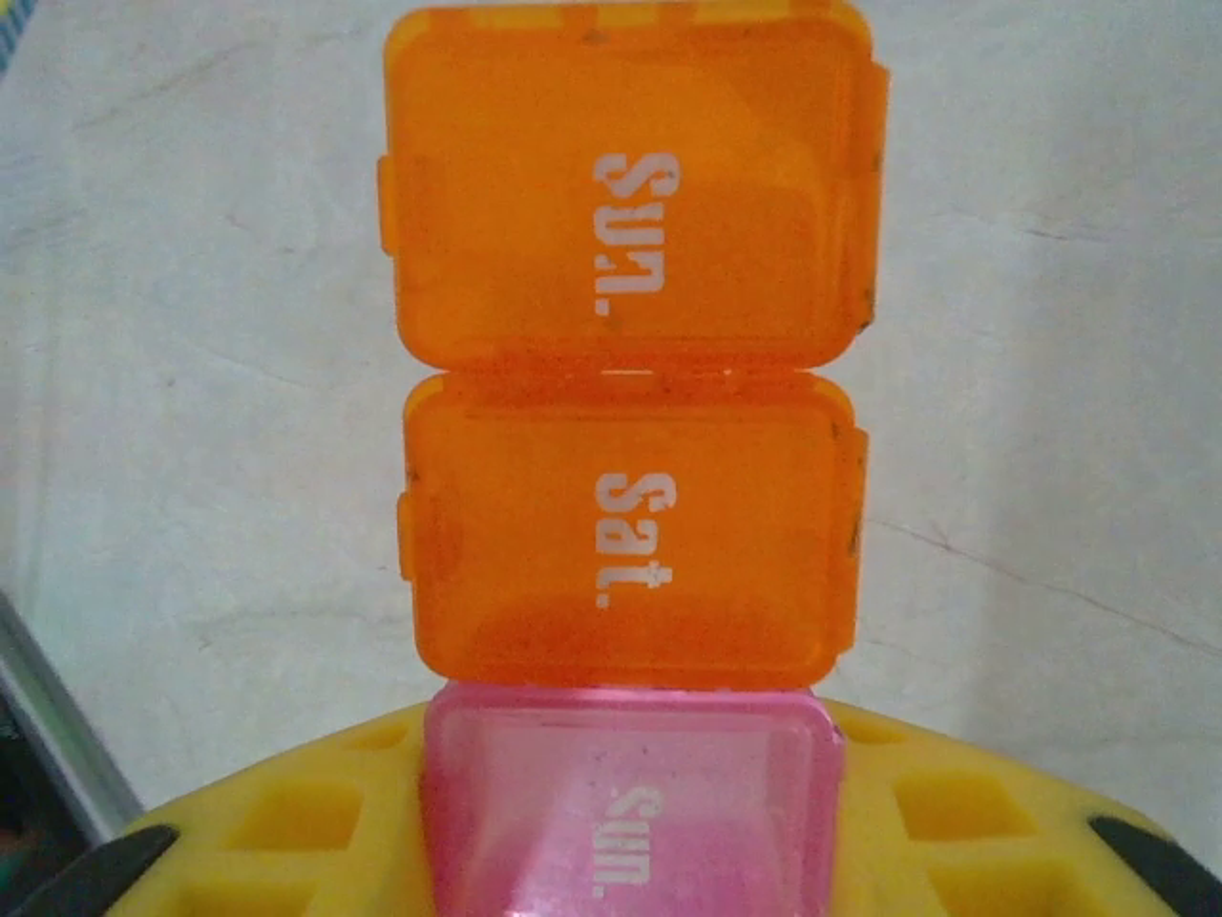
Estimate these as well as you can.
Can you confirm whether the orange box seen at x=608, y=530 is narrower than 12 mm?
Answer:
no
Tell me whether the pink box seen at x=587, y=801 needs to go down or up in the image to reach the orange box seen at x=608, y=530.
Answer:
up
